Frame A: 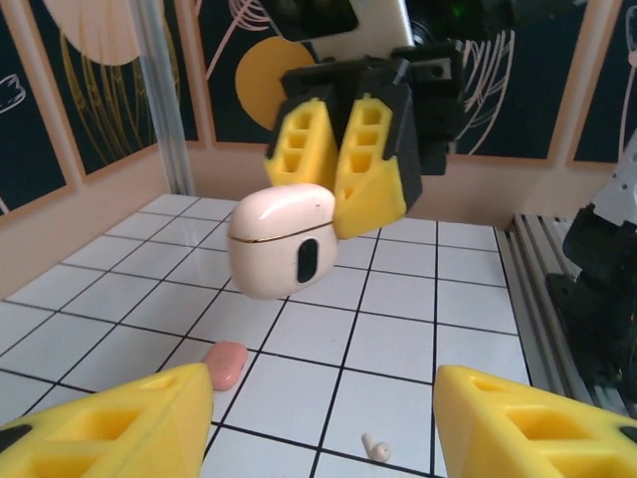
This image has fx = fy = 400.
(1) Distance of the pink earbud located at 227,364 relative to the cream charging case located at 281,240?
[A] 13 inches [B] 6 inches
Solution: [A] 13 inches
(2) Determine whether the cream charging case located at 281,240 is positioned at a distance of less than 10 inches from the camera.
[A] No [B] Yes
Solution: [B] Yes
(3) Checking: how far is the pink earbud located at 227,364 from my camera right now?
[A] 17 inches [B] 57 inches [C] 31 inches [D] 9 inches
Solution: [A] 17 inches
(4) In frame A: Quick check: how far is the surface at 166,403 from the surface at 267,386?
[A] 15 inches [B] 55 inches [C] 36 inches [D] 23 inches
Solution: [A] 15 inches
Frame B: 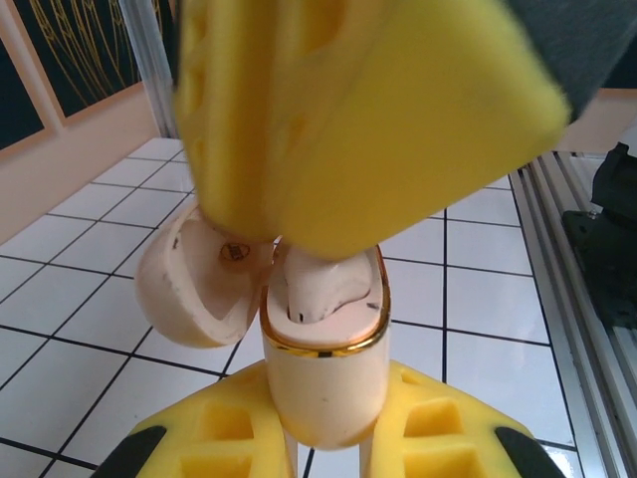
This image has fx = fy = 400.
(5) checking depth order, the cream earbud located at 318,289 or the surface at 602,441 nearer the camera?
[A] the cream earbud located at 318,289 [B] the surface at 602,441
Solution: [A] the cream earbud located at 318,289
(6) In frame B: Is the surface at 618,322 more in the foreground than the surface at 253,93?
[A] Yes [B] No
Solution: [B] No
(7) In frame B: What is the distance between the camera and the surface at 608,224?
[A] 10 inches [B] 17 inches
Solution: [B] 17 inches
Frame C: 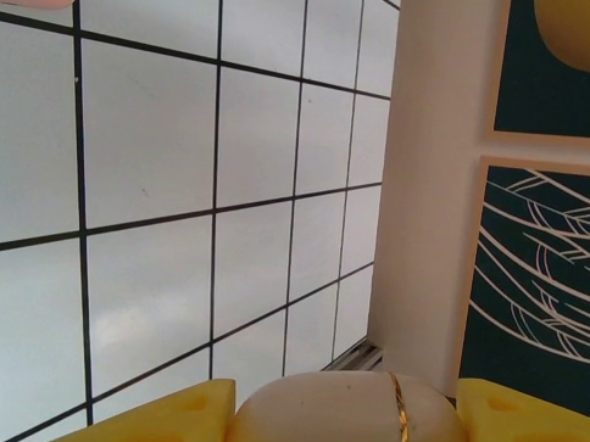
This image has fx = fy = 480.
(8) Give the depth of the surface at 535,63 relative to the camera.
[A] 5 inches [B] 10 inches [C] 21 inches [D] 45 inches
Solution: [C] 21 inches
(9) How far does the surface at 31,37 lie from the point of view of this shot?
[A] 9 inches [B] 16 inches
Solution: [A] 9 inches
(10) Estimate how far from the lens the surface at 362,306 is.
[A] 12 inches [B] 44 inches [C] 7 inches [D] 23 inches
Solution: [D] 23 inches
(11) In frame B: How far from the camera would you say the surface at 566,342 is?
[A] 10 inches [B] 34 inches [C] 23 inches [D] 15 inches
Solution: [D] 15 inches
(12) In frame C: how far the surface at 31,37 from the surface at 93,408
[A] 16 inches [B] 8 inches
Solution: [B] 8 inches
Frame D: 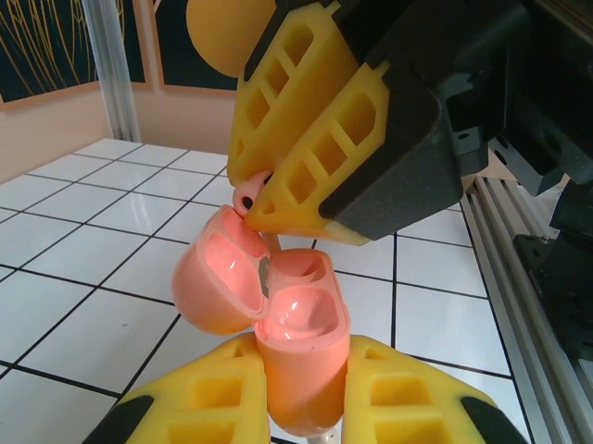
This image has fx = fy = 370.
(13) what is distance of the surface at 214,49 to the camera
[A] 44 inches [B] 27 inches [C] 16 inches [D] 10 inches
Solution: [B] 27 inches
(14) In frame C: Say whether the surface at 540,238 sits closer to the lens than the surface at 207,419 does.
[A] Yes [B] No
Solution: [B] No
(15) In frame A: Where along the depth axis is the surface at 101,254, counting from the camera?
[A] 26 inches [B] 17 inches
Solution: [A] 26 inches
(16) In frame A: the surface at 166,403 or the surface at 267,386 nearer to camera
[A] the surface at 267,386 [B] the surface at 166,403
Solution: [B] the surface at 166,403
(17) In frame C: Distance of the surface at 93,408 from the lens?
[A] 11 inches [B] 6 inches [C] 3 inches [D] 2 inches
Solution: [A] 11 inches
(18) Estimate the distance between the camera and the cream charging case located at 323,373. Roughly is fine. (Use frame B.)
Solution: 2 inches
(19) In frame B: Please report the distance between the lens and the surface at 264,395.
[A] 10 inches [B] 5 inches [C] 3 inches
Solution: [C] 3 inches
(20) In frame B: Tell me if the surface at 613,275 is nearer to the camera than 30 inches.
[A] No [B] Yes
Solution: [B] Yes
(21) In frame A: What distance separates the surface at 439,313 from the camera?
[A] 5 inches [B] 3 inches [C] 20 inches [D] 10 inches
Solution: [C] 20 inches
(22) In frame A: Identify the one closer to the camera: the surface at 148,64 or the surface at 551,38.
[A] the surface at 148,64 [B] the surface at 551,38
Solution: [B] the surface at 551,38
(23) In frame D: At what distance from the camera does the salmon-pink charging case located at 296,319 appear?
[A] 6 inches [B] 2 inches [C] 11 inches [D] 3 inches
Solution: [D] 3 inches
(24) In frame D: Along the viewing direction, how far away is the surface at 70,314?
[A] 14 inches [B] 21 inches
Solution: [A] 14 inches
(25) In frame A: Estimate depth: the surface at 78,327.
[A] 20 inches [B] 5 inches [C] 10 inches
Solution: [A] 20 inches
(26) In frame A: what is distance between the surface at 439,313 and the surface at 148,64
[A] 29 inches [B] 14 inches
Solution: [A] 29 inches
